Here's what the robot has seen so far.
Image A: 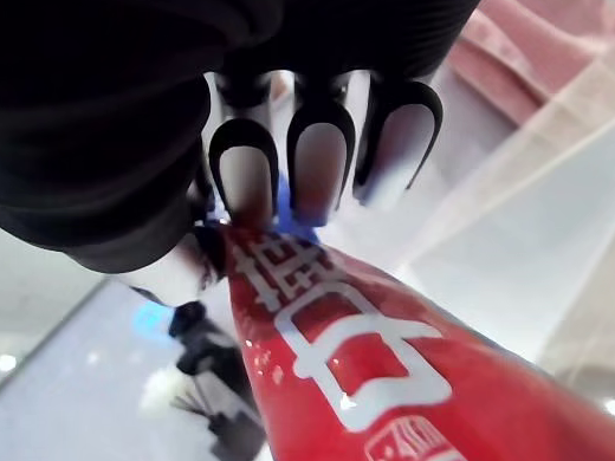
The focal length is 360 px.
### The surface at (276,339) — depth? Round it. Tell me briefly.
3 in or so.

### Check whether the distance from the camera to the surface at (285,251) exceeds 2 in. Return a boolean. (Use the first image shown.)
true

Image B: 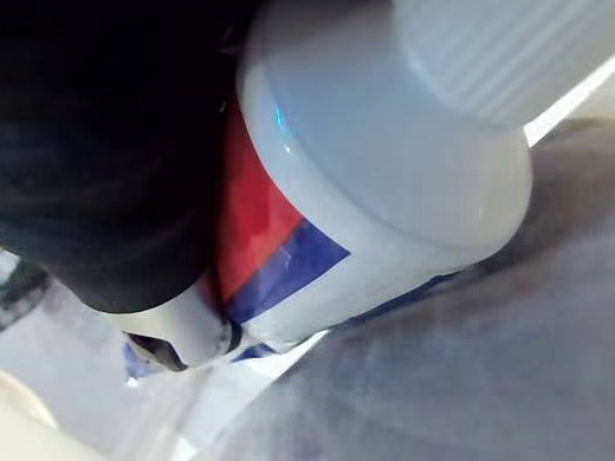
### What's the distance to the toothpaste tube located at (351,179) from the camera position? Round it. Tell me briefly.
Approximately 2 in.

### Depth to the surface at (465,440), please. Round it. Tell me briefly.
Roughly 3 in.

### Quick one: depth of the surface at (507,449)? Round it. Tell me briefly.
Roughly 3 in.

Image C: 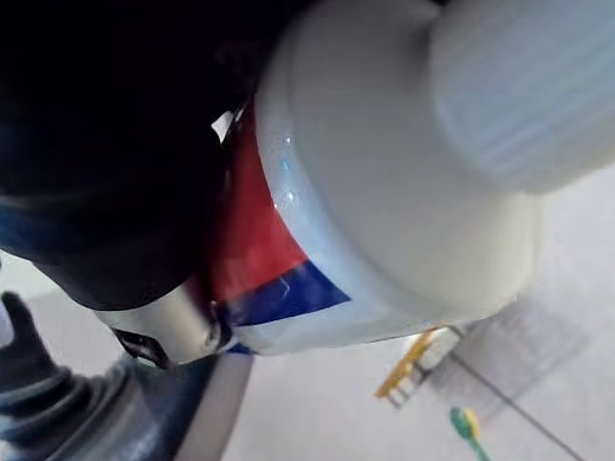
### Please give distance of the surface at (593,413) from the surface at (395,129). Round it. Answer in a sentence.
The distance is about 29 in.

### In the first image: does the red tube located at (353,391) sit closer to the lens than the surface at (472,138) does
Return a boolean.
true

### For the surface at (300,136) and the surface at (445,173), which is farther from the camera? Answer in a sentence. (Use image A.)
The surface at (445,173) is more distant.

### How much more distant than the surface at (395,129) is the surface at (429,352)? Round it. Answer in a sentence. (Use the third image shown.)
The surface at (429,352) is farther by 22 in.

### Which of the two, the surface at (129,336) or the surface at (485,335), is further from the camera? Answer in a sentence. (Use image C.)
The more distant is the surface at (485,335).

